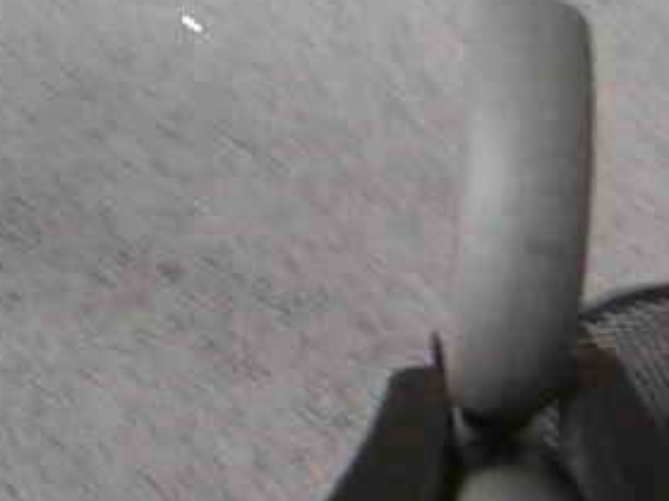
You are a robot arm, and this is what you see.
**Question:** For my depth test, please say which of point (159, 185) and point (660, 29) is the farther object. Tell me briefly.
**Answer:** When point (159, 185) and point (660, 29) are compared by camera distance, the farther is point (159, 185).

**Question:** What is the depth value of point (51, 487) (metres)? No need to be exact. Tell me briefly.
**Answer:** Point (51, 487) lies at roughly 0.47m from the camera.

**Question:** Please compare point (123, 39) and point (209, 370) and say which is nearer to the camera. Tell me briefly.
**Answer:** In the comparison between point (123, 39) and point (209, 370), the closer to the camera is point (209, 370).

